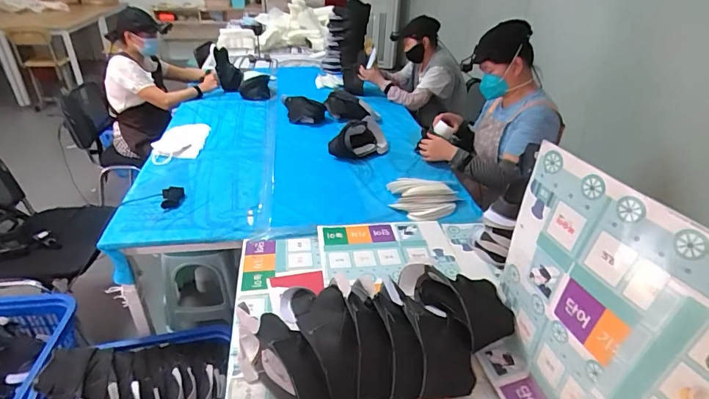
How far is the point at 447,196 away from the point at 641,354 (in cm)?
88.9

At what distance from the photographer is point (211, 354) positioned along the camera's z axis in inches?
52.56

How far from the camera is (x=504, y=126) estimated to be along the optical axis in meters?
1.720

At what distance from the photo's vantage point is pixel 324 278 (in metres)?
1.134

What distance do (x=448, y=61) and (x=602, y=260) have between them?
5.599 feet

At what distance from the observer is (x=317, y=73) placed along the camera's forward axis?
109.19 inches

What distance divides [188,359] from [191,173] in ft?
2.233

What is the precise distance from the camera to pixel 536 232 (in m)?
0.787

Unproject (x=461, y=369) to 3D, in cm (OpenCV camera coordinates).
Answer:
(20.4, 32.5, 80.7)

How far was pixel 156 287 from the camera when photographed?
1830 millimetres

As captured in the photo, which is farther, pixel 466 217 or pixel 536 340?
pixel 466 217

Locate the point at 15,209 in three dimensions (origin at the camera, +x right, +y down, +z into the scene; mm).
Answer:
(-1428, 42, 1777)

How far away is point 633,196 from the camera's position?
0.608 metres

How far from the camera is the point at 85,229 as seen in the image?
5.933 feet

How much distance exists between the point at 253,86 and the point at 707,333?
2.231m

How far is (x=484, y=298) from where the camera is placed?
37.49 inches

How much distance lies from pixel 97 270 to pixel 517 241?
1.941m

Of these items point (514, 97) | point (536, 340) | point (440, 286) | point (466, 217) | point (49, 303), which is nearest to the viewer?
point (536, 340)

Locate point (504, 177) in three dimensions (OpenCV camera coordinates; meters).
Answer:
(0.584, -0.084, 1.643)

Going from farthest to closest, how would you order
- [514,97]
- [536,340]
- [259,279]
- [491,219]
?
[514,97] > [491,219] > [259,279] > [536,340]

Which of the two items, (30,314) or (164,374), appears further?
(30,314)

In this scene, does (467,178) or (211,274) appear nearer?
(467,178)

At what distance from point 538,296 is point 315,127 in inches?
55.46
